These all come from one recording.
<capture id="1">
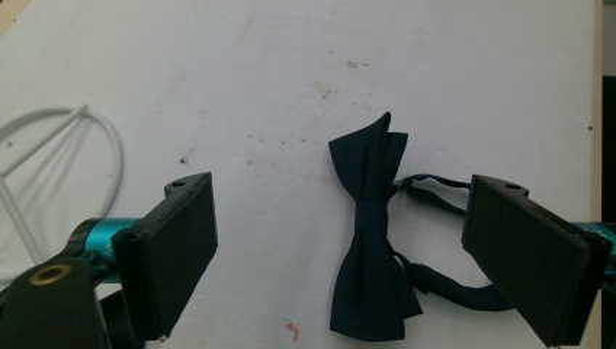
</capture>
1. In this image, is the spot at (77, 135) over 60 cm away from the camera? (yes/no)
no
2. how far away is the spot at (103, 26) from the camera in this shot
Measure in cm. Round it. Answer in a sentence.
In this image, the depth of the spot at (103, 26) is roughly 29 cm.
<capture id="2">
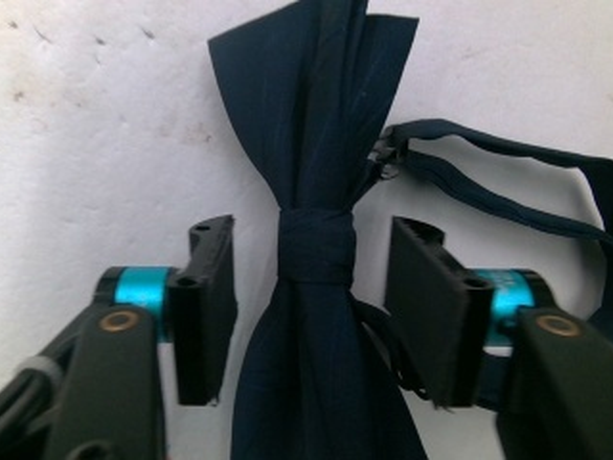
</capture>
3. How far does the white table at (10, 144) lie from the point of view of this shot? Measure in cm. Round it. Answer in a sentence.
In this image, the depth of the white table at (10, 144) is roughly 11 cm.
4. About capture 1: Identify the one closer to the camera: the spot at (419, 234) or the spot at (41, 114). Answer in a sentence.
For the spot at (419, 234) versus the spot at (41, 114), closer to the camera is the spot at (419, 234).
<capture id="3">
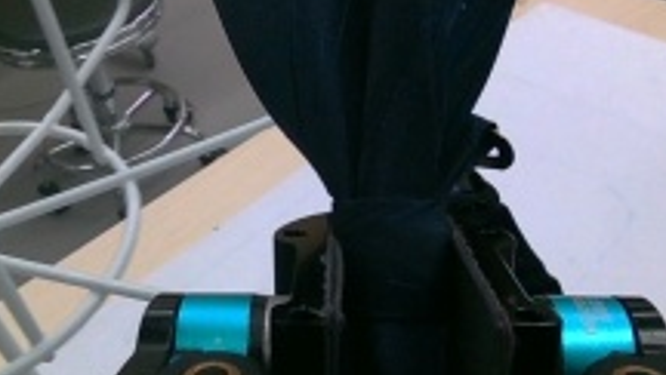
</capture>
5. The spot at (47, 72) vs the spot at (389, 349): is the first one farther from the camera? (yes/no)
yes
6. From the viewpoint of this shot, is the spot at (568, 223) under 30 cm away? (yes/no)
no
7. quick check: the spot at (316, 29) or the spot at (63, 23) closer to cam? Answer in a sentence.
Of the spot at (316, 29) and the spot at (63, 23), the one in front from the camera's view is the spot at (316, 29).
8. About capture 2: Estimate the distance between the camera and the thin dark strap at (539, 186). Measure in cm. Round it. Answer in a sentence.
From the lens, the thin dark strap at (539, 186) is about 13 cm away.
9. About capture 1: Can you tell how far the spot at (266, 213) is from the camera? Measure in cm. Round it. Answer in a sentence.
The picture puts the spot at (266, 213) at a depth of 21 cm.
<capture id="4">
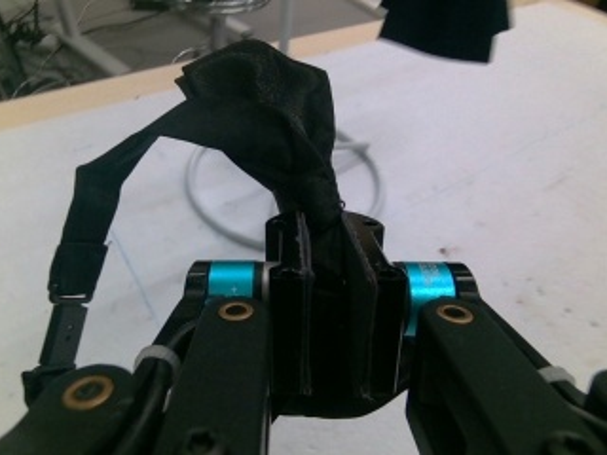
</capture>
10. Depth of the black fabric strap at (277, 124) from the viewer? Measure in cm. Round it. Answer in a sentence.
Relative to the camera, the black fabric strap at (277, 124) sits at a depth of 9 cm.
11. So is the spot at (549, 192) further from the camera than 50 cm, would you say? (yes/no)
no
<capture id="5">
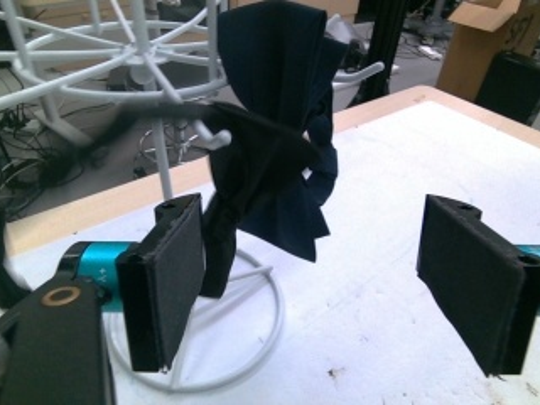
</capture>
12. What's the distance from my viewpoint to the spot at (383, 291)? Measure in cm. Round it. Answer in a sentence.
From the viewpoint of this photo, the spot at (383, 291) is 32 cm away.
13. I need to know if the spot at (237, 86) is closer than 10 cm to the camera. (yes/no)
no
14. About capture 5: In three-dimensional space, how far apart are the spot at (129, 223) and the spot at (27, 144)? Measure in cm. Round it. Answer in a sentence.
Taking depth into account, the spot at (129, 223) and the spot at (27, 144) are 151 cm apart.
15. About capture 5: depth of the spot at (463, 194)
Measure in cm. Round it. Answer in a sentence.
Looking through the camera, the spot at (463, 194) is about 43 cm away.
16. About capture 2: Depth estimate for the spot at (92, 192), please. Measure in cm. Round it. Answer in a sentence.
The camera's distance to the spot at (92, 192) comes out to 11 cm.
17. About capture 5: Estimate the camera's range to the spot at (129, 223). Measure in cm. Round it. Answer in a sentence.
The spot at (129, 223) has a depth from the camera of 37 cm.
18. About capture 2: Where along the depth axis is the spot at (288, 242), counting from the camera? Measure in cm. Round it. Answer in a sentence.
The range from the camera to the spot at (288, 242) is 8 cm.
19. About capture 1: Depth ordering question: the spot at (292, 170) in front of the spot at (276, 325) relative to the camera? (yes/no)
no
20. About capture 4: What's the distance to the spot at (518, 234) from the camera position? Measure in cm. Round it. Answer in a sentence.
The estimated depth of the spot at (518, 234) from the camera is 28 cm.
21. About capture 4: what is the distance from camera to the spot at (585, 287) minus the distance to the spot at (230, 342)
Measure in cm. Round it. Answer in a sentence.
Seen from the camera, the spot at (585, 287) lies further off than the spot at (230, 342) by about 20 cm.
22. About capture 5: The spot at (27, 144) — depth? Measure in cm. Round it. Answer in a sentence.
Looking through the camera, the spot at (27, 144) is about 156 cm away.
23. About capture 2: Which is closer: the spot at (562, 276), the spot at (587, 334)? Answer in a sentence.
Of the spot at (562, 276) and the spot at (587, 334), the camera is closer to the spot at (587, 334).
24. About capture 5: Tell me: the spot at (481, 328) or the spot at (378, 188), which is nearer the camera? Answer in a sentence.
Checking the spot at (481, 328) against the spot at (378, 188), the one with less depth is the spot at (481, 328).
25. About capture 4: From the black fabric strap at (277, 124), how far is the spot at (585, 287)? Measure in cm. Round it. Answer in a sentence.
A string stretched from the black fabric strap at (277, 124) to the spot at (585, 287) would measure 25 cm.
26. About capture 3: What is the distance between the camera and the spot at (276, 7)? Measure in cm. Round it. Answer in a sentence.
In camera coordinates, the spot at (276, 7) has a depth of 9 cm.
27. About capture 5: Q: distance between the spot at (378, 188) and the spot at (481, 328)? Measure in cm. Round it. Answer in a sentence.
Going straight from the spot at (378, 188) to the spot at (481, 328) covers 37 cm.
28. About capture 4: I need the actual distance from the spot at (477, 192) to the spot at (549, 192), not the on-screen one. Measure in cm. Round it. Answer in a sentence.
The spot at (549, 192) lies at a distance from the spot at (477, 192) of about 6 cm.
